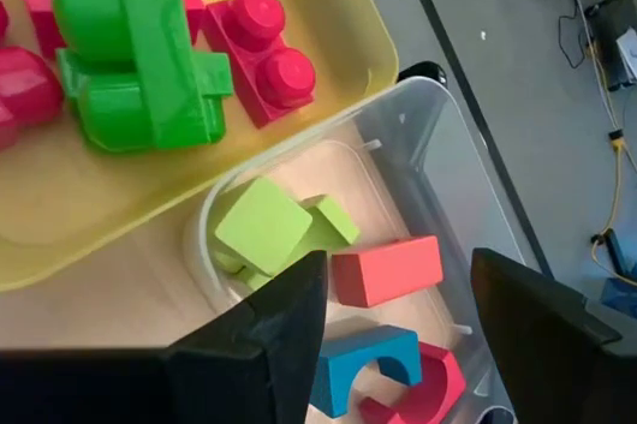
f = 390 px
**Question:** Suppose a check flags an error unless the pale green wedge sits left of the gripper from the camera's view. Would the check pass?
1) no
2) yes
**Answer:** 2) yes

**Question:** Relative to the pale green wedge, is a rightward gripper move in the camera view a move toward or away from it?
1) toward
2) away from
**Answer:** 2) away from

